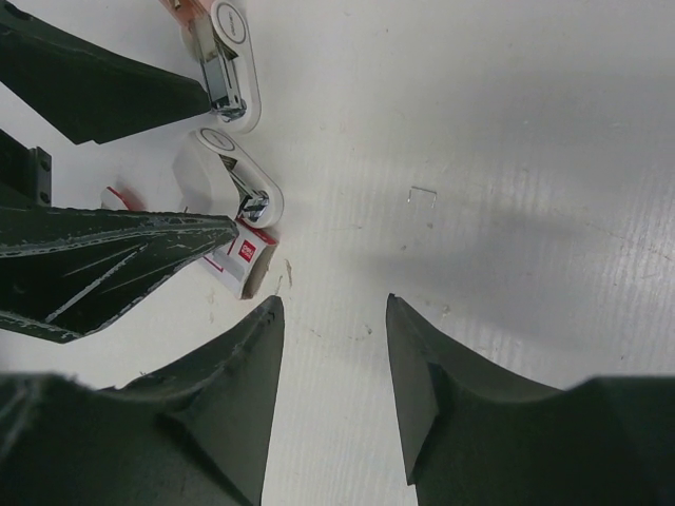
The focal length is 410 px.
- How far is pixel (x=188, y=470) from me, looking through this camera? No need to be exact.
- 61 millimeters
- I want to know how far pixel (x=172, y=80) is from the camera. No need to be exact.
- 201 millimeters
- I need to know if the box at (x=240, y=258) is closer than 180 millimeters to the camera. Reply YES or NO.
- NO
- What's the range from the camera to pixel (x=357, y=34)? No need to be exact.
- 196 millimeters
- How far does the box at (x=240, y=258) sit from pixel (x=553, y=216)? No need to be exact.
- 159 millimeters
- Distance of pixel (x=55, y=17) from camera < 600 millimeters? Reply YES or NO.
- YES
